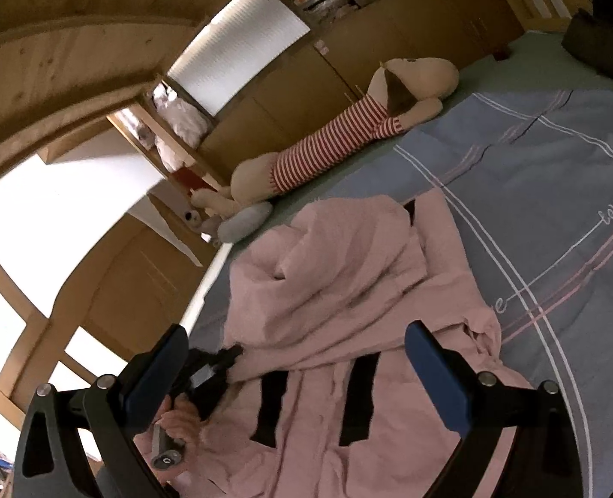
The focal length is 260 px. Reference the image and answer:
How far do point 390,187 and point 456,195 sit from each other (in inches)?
7.92

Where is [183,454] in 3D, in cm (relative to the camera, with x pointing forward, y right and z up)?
(21.8, -14.4, -24.6)

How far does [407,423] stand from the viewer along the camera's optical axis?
0.19 metres

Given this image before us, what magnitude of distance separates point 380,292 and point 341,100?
40.82 inches

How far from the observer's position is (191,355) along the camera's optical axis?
355 mm

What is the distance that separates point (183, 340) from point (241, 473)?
27.9 centimetres

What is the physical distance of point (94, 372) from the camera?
1.732 ft

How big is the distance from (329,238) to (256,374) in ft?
0.80

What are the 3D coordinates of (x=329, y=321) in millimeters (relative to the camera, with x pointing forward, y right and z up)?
(337, 30, -94)

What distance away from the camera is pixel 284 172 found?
3.242 ft

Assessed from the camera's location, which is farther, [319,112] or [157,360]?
[319,112]

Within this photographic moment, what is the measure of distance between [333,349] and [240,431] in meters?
0.19

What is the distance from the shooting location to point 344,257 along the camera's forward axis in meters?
0.32

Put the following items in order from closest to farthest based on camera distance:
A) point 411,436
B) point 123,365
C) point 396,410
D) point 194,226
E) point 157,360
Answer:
point 157,360, point 411,436, point 396,410, point 123,365, point 194,226

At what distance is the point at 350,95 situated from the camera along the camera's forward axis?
1.03 meters

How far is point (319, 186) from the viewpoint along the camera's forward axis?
92.9cm

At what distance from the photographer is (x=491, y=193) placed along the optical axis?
34.7 centimetres

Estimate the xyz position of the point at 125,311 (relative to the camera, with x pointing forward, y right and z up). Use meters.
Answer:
(0.703, -0.591, -0.205)

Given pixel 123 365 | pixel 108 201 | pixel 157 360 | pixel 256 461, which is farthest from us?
pixel 108 201

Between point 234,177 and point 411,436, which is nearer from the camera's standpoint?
point 411,436

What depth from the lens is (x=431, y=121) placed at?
0.66 metres

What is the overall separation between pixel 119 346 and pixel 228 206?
0.73 meters
